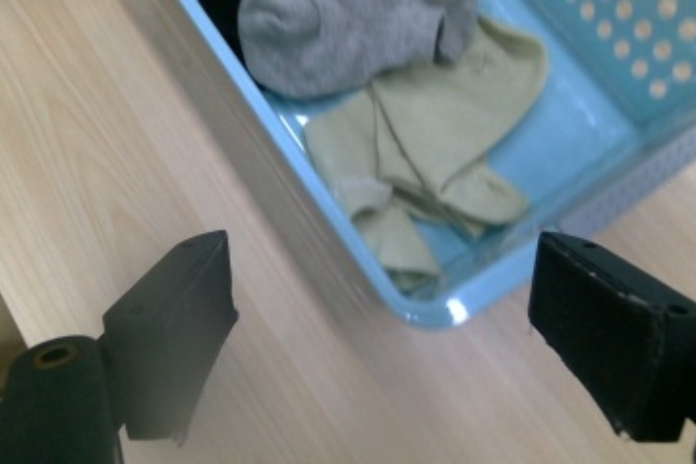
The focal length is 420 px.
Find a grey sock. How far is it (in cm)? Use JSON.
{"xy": [319, 43], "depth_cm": 23.3}
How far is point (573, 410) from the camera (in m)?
0.218
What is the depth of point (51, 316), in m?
0.221
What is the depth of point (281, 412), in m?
0.214
